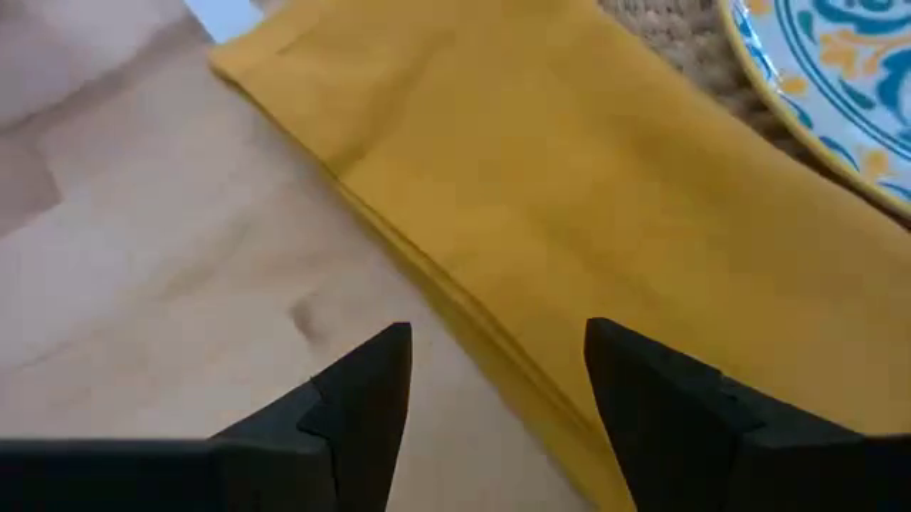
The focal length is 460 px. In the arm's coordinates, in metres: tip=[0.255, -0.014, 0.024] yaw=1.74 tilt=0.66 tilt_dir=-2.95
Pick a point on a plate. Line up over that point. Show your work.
Plate: pixel (820, 49)
Where the gripper would land: (495, 354)
Offset right in the picture ≈ 0.114 m
Offset up in the picture ≈ 0.100 m
Picture right, in the arm's axes = (cos(yaw), sin(yaw)) = (cos(1.74), sin(1.74)) = (-0.168, 0.986)
Picture up, in the arm's axes = (-sin(yaw), cos(yaw)) = (-0.986, -0.168)
Move = offset right * picture right + offset up * picture up = 0.114 * (-0.168, 0.986) + 0.100 * (-0.986, -0.168) = (-0.118, 0.096) m
Target = tip + move = (0.255, -0.014) + (-0.118, 0.096) = (0.137, 0.082) m
Length of the move = sqrt((-0.118)^2 + 0.096^2) = 0.152 m
Lined up before the move (within 0.02 m)? 0.152 >= 0.02, so no
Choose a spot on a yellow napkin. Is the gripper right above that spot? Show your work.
Yellow napkin: pixel (571, 196)
Where the gripper would land: (495, 354)
Offset right in the picture ≈ 0.025 m
Offset up in the picture ≈ 0.046 m
Picture right, in the arm's axes = (cos(yaw), sin(yaw)) = (cos(1.74), sin(1.74)) = (-0.168, 0.986)
Picture up, in the arm's axes = (-sin(yaw), cos(yaw)) = (-0.986, -0.168)
Move = offset right * picture right + offset up * picture up = 0.025 * (-0.168, 0.986) + 0.046 * (-0.986, -0.168) = (-0.050, 0.017) m
Target = tip + move = (0.255, -0.014) + (-0.050, 0.017) = (0.205, 0.003) m
Length of the move = sqrt((-0.050)^2 + 0.017^2) = 0.053 m
Lined up (within 0.02 m)? 0.053 >= 0.02, so no
